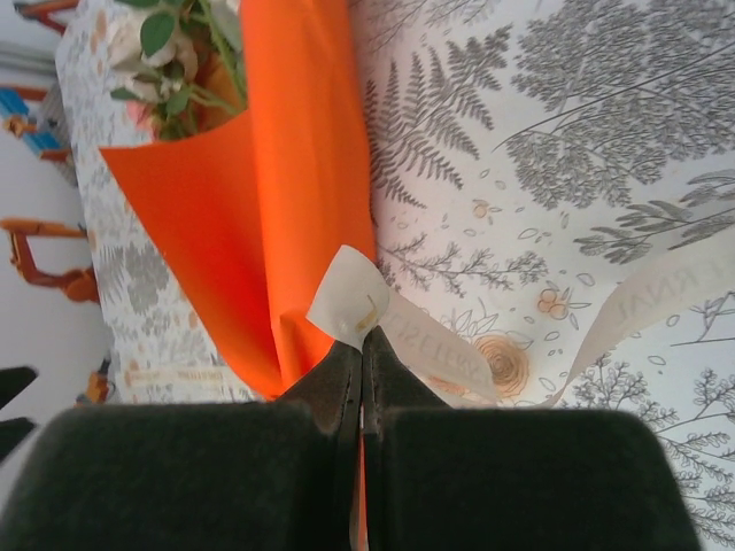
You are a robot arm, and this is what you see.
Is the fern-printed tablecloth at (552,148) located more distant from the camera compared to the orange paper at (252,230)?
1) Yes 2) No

2)

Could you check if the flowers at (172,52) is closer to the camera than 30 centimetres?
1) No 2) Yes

1)

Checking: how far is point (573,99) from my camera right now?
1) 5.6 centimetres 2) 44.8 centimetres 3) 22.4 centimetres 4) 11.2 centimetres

3)

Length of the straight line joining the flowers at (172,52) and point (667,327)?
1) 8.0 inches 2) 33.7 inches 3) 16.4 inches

3)

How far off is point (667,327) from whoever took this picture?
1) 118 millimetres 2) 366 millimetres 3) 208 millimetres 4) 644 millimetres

3)

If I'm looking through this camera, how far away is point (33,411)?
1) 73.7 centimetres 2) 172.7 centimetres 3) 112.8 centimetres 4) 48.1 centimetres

1)

